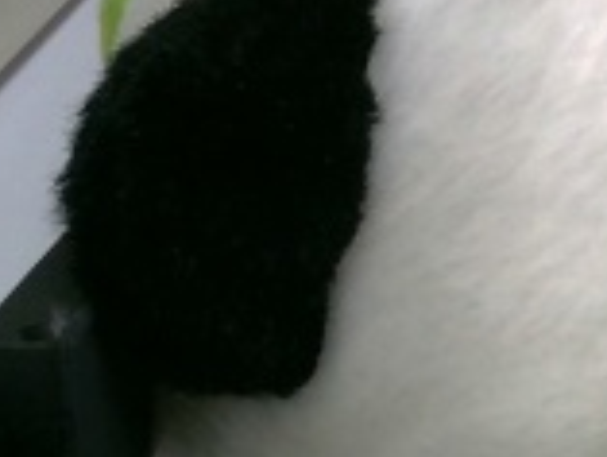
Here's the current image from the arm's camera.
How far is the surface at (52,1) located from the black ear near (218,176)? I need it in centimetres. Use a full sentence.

The straight-line distance between the surface at (52,1) and the black ear near (218,176) is 24.7 centimeters.

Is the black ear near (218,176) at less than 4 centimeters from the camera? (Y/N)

N

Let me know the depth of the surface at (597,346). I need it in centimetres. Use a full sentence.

The range from the camera to the surface at (597,346) is 7.7 centimeters.

